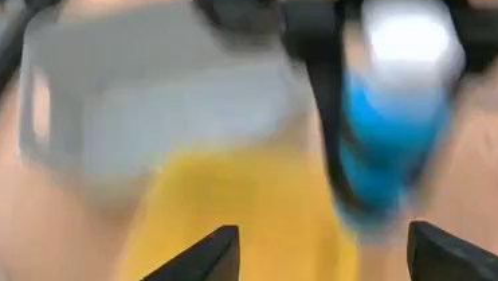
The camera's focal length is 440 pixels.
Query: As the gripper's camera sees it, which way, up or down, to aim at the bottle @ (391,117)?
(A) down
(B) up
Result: B
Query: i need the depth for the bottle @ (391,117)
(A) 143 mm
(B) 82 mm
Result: A
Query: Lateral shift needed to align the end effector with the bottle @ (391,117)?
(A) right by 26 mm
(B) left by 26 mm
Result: A
